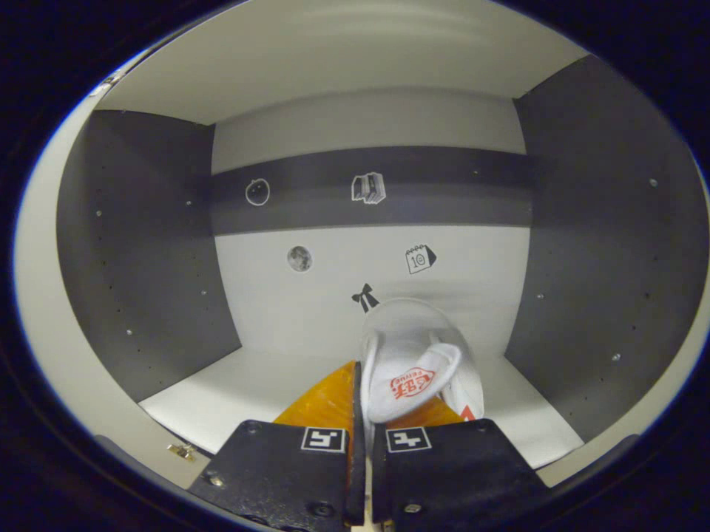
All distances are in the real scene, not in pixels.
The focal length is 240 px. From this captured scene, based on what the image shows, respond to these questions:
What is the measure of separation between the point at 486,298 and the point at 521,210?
6.08 inches

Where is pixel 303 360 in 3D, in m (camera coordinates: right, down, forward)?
(-0.091, 0.184, 0.375)

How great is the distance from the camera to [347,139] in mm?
280

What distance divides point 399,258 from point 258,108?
35.6 cm

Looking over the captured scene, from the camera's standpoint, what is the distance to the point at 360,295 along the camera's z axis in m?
0.336

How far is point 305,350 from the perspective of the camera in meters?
0.384

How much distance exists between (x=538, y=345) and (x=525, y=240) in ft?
0.546

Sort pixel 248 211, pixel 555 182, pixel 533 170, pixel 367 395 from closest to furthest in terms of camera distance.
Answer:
1. pixel 367 395
2. pixel 555 182
3. pixel 533 170
4. pixel 248 211

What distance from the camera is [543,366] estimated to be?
0.658 feet

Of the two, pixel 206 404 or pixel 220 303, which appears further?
pixel 220 303

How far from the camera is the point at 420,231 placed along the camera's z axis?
297 millimetres

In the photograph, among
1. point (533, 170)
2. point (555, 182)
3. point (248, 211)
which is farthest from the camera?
point (248, 211)

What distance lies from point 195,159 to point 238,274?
232 mm

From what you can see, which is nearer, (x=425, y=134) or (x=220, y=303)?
(x=425, y=134)

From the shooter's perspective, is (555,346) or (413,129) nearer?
(555,346)

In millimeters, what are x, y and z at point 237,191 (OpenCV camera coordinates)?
(-185, -132, 321)

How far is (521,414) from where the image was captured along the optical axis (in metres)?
0.172

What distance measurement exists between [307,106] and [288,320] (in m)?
0.385

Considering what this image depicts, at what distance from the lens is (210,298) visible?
1.104ft

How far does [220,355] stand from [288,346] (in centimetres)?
13.1

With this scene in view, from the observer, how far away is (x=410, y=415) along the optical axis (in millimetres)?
82

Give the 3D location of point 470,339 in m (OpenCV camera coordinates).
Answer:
(0.182, 0.132, 0.327)

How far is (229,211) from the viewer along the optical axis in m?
0.331
